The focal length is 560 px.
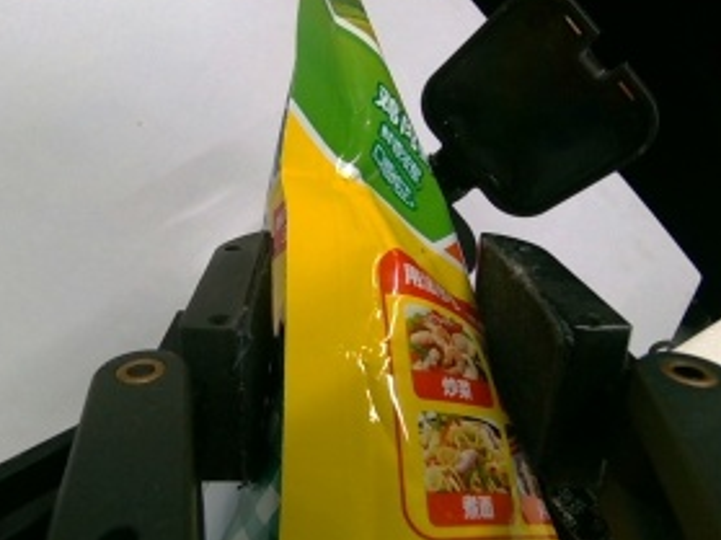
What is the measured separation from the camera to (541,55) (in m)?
0.209

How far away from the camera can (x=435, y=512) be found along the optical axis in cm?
7.3

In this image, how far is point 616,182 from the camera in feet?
1.507

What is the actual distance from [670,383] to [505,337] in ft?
0.085

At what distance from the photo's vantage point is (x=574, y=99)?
0.692ft

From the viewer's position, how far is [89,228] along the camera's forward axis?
0.246 m

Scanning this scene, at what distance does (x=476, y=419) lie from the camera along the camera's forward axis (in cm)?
8.3

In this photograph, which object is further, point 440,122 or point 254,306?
point 440,122

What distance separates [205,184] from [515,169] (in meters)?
0.151

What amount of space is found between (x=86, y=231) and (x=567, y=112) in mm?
207

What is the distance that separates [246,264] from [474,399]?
0.042 meters

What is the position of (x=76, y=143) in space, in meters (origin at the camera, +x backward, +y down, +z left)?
(-0.256, -0.060, 0.135)

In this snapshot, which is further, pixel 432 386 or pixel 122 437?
pixel 432 386

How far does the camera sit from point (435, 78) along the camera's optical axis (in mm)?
234

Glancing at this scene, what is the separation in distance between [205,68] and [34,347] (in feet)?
0.572

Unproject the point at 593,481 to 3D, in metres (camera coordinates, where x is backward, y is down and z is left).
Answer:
(-0.084, 0.031, -0.034)

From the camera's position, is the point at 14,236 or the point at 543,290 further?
the point at 14,236

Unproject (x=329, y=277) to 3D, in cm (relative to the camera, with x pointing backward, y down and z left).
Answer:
(-8.5, 0.1, 0.5)

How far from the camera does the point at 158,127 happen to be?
28.0 centimetres

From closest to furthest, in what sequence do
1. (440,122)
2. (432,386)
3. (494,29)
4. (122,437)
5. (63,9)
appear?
(122,437)
(432,386)
(494,29)
(440,122)
(63,9)

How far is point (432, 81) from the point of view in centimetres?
23.5

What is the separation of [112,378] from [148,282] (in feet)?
0.641

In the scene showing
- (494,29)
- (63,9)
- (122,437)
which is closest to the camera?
(122,437)
